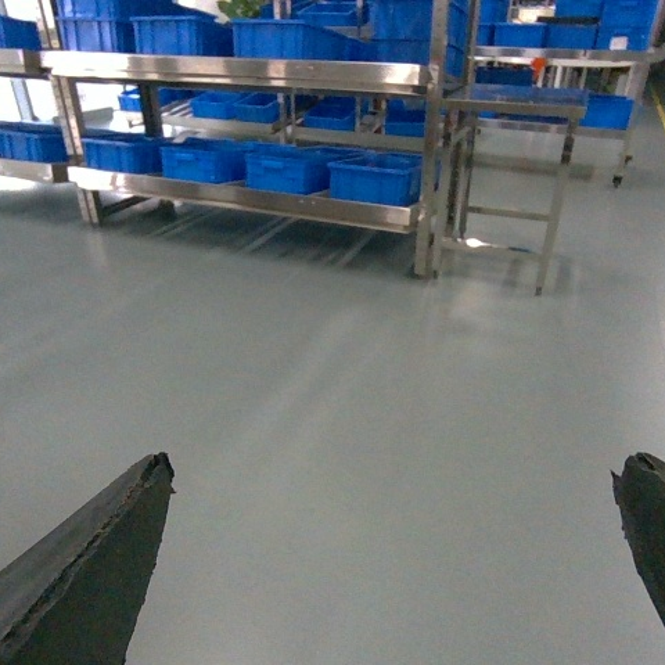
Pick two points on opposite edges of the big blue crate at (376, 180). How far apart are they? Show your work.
Physical span ≈ 38.8 cm
Edge pixels: (330, 180), (420, 180)
Span in pixels = 420 - 330 = 90 px
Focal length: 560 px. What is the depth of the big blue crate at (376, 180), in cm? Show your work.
Depth = focal length × physical span / span in pixels = 560 × 38.8 / 90 = 241.4 cm
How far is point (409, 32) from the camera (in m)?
2.421
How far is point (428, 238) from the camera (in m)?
2.470
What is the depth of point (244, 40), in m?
2.284
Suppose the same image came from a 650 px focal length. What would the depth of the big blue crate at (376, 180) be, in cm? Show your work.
Depth = focal length × physical span / span in pixels = 650 × 38.8 / 90 = 280.2 cm
